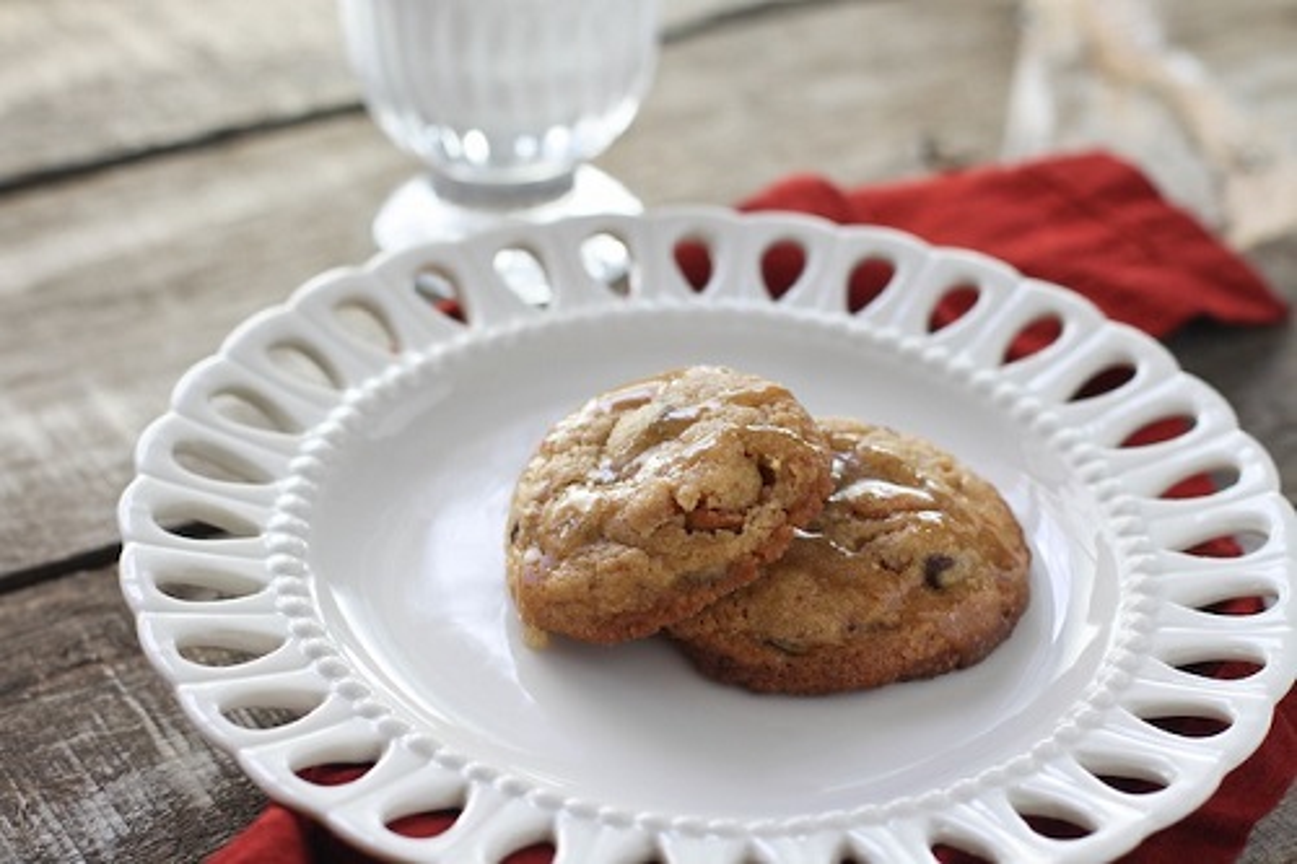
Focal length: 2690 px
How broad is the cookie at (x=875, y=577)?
6.5 cm.

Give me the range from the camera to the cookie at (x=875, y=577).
50.5 cm.

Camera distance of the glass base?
69.8 cm.

